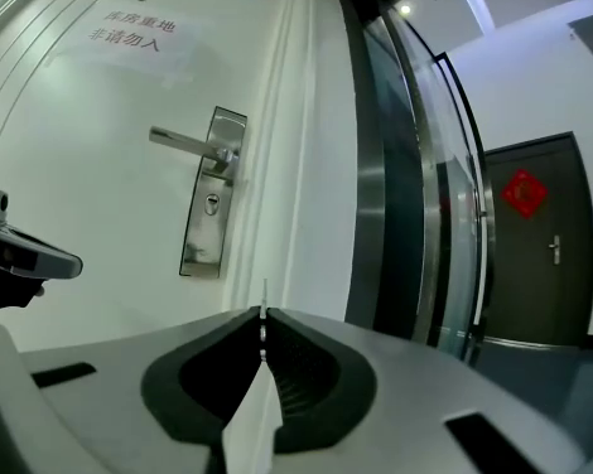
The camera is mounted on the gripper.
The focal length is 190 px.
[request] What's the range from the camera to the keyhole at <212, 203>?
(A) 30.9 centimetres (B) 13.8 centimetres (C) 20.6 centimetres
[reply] A
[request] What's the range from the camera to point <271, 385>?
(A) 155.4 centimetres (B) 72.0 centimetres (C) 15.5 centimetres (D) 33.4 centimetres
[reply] D
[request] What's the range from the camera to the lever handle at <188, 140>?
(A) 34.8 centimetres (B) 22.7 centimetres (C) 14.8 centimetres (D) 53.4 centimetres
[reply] B
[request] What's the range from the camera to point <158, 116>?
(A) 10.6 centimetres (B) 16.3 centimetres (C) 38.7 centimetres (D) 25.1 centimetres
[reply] D
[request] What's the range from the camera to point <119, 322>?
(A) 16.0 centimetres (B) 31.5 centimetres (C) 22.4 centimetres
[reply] C
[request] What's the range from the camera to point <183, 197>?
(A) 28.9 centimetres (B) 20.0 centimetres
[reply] A
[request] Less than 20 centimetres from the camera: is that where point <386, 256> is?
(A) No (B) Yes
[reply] A
